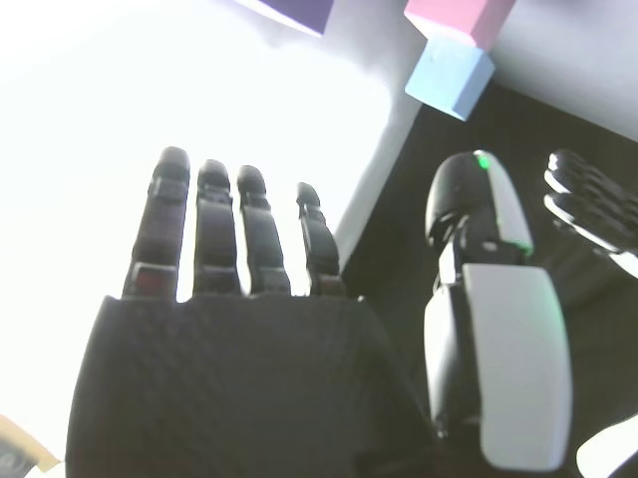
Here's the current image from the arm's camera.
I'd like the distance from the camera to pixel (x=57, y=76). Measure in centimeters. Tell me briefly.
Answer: Close to 29.3 centimeters.
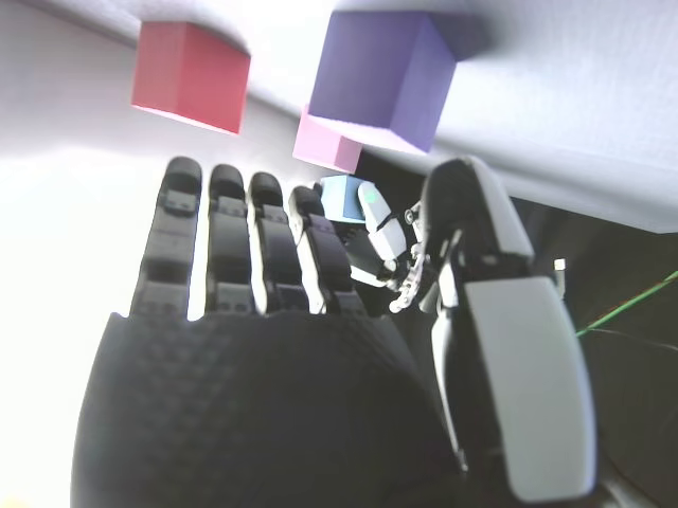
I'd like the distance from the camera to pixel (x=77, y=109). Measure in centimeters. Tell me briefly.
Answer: Close to 38.7 centimeters.
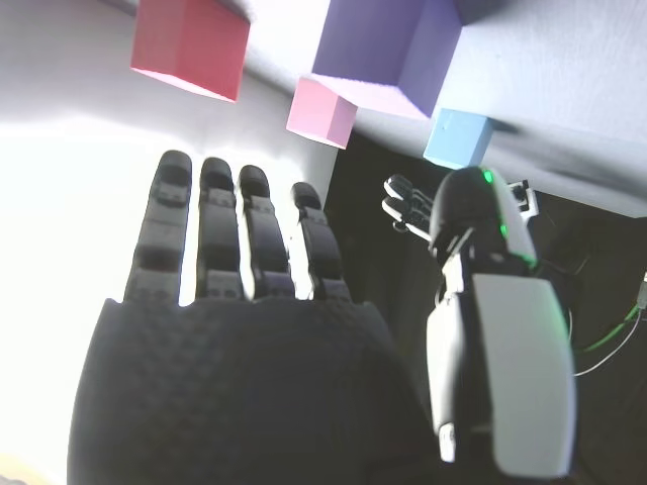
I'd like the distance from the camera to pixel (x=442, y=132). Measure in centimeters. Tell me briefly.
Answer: Close to 39.8 centimeters.
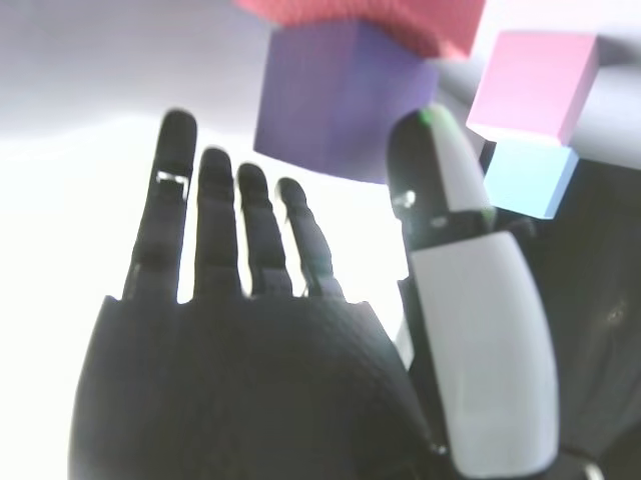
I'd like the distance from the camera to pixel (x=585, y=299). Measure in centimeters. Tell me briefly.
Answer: Close to 69.0 centimeters.
